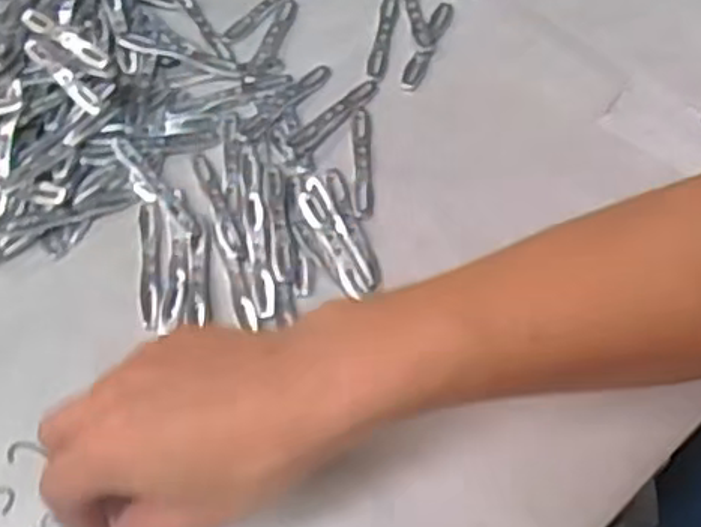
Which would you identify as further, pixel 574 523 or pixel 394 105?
pixel 394 105

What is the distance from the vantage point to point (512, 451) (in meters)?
0.352

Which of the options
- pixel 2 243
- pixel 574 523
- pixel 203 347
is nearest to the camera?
pixel 203 347

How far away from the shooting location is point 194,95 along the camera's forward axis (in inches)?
18.29

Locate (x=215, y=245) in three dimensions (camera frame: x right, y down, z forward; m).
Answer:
(-0.065, -0.009, 0.415)

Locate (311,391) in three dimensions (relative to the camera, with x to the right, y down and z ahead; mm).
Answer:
(-13, 41, 277)

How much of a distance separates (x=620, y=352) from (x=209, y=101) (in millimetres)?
265

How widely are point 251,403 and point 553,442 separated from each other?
0.462 feet

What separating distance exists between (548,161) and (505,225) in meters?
0.049

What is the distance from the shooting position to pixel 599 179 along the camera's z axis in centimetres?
43.5

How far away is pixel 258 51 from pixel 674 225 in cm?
27.0

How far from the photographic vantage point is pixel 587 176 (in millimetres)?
436

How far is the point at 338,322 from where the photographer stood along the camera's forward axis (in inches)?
11.36

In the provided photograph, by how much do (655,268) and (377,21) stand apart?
26.4 cm

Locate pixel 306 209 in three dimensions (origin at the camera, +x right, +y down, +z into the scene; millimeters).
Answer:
(-21, -26, 421)

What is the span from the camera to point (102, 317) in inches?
15.58

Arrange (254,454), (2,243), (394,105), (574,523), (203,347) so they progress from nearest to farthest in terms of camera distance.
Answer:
(254,454), (203,347), (574,523), (2,243), (394,105)

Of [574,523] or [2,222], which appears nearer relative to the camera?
[574,523]

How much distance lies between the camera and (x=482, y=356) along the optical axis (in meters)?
0.280

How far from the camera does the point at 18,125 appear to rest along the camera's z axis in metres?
0.439

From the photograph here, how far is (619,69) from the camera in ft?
1.532

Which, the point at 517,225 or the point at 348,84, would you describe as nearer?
the point at 517,225

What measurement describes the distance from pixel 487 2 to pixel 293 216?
0.186m
